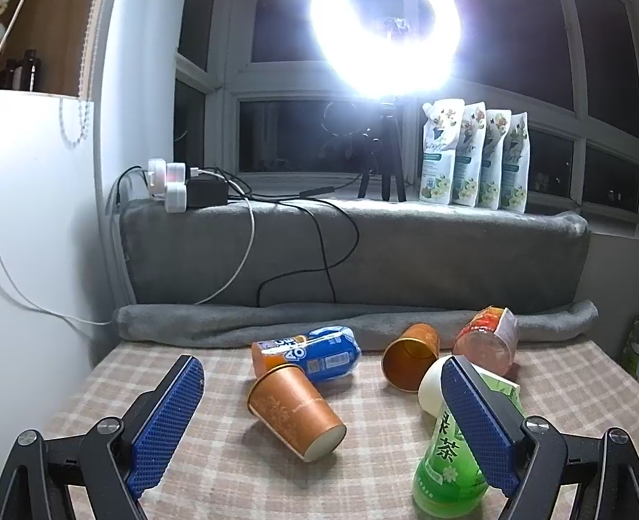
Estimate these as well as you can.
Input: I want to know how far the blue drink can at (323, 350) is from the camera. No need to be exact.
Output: Approximately 366 millimeters.
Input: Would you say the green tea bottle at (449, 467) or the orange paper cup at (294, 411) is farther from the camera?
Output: The orange paper cup is farther.
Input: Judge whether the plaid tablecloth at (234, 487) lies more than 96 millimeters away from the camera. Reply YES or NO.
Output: YES
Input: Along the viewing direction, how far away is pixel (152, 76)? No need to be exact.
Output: Roughly 559 millimeters from the viewpoint.
